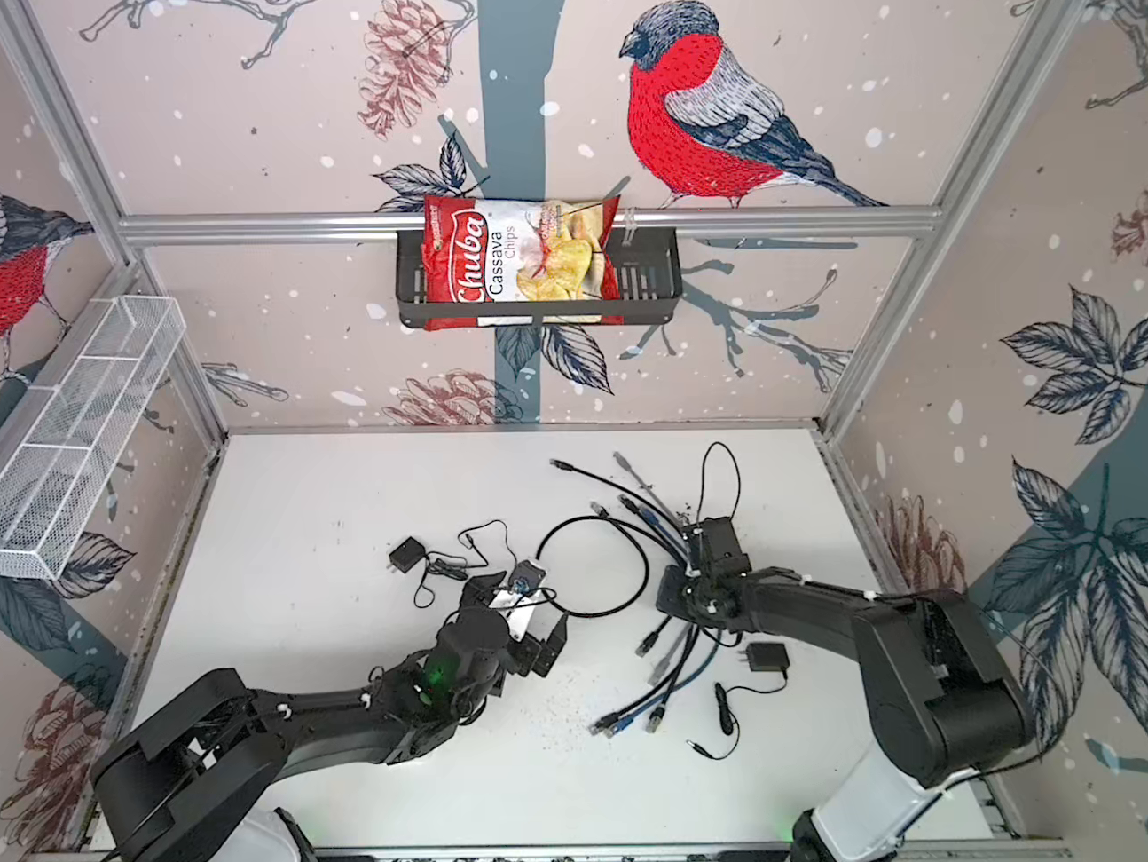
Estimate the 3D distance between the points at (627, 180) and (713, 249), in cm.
19.1
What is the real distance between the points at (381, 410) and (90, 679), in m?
0.652
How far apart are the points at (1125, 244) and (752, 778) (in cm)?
73.1
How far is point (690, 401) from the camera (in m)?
1.248
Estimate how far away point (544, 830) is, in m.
0.797
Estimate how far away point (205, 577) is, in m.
1.044
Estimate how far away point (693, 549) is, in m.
0.815
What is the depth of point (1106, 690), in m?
0.715
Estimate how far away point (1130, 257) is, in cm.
68.0
